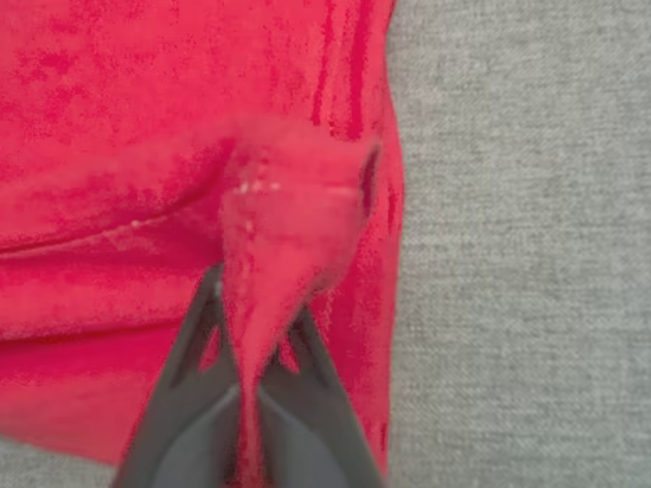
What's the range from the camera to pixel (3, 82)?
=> around 17.9 centimeters
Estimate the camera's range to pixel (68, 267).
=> around 14.5 centimeters
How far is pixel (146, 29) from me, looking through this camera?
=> around 17.9 centimeters
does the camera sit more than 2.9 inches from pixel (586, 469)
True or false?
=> true
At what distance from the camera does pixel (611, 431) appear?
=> around 13.6 centimeters
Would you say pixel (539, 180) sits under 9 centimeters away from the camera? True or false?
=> false
